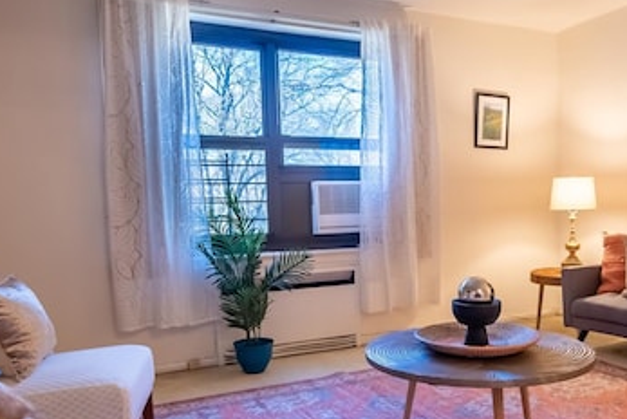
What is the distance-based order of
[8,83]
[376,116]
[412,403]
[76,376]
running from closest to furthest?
[76,376]
[412,403]
[8,83]
[376,116]

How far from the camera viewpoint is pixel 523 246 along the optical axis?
458cm

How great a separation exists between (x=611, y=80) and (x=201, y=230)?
322 cm

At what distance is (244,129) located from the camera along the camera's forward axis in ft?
12.4

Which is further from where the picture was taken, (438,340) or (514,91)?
(514,91)

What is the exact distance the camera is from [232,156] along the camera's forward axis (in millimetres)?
3735

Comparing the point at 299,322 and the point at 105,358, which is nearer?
the point at 105,358

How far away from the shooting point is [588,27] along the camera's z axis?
4.42 metres

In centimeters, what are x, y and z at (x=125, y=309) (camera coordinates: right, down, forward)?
(-106, 58, 337)

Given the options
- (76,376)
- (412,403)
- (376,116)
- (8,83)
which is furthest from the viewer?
(376,116)

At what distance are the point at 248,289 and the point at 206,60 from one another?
4.82ft

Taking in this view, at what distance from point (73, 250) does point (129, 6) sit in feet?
4.60

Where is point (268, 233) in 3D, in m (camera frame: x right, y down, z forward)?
(-0.28, 0.17, 3.84)

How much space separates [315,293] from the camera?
3.81 m

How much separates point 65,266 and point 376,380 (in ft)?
6.09

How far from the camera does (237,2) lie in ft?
12.3

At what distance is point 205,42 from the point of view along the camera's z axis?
12.3 feet

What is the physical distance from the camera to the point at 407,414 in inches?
91.4

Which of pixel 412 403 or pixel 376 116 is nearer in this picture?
pixel 412 403

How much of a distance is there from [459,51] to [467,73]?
170 millimetres

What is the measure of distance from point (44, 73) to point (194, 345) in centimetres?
175

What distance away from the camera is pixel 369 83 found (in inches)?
154

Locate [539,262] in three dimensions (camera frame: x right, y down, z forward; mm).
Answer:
(1930, 453, 4643)
